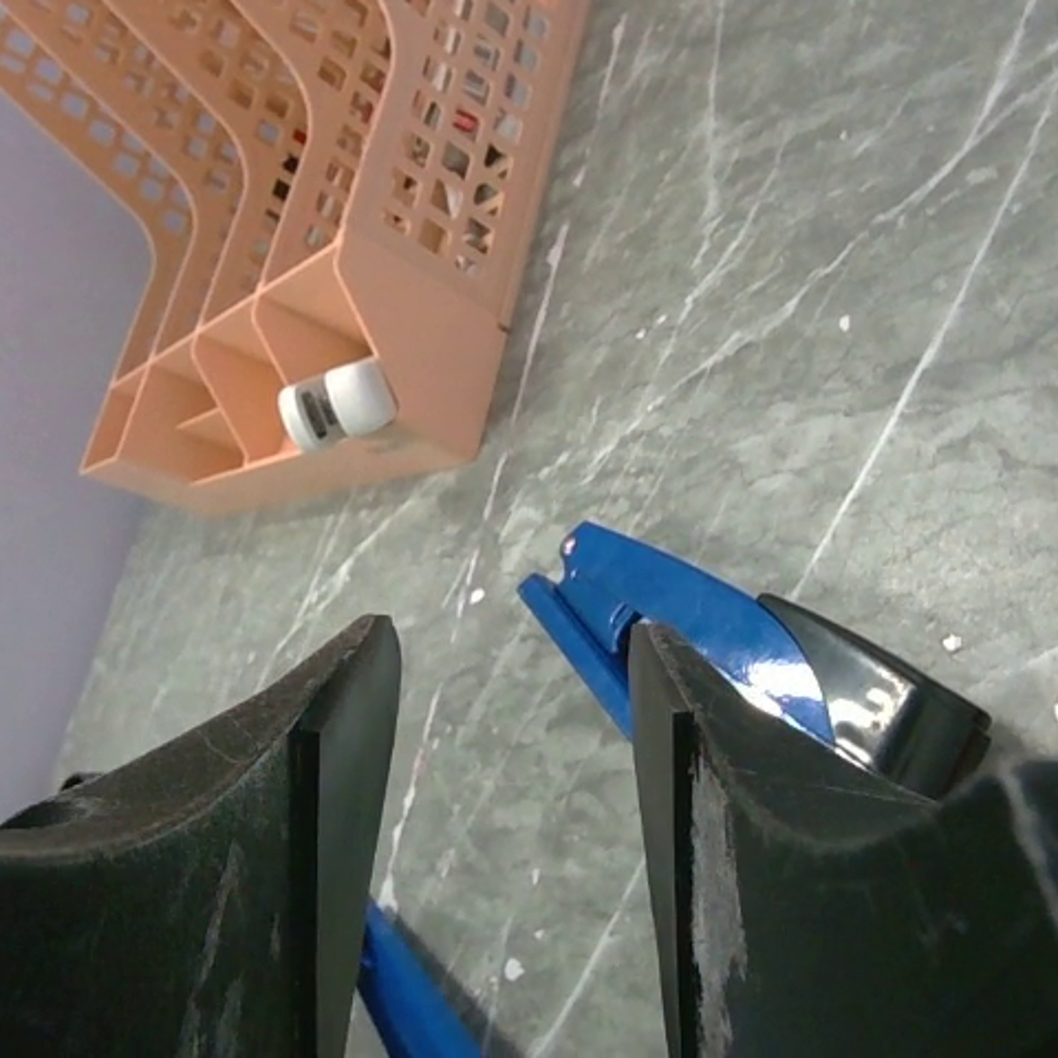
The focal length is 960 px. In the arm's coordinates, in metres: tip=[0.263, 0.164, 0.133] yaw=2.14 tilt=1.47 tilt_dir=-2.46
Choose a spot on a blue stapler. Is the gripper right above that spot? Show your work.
Blue stapler: pixel (803, 666)
Spot straight below the gripper: (922, 801)
Error right in the picture ≈ -0.010 m
Error up in the picture ≈ 0.029 m
Picture right, in the arm's axes = (cos(yaw), sin(yaw)) = (cos(2.14), sin(2.14)) = (-0.539, 0.842)
Picture up, in the arm's axes = (-sin(yaw), cos(yaw)) = (-0.842, -0.539)
Move = error right * picture right + error up * picture up = -0.010 * (-0.539, 0.842) + 0.029 * (-0.842, -0.539) = (-0.019, -0.024) m
Goal = tip + move = (0.263, 0.164) + (-0.019, -0.024) = (0.244, 0.140) m
Length of the move = sqrt((-0.019)^2 + (-0.024)^2) = 0.031 m
Lined up (within 0.02 m)? 0.031 >= 0.02, so no
